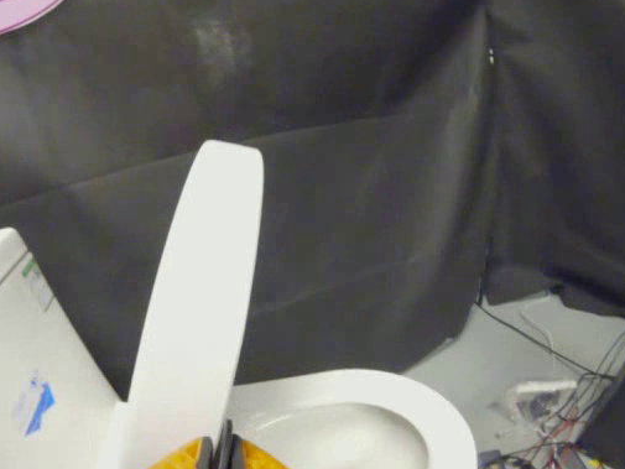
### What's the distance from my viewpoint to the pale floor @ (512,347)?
101.7 centimetres

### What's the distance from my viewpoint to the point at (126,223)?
61.0 centimetres

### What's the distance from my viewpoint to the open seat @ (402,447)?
43.2 centimetres

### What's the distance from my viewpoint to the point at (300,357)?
86.3 centimetres

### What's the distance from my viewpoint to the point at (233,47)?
60.5 centimetres

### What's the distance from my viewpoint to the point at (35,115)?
48.5 centimetres

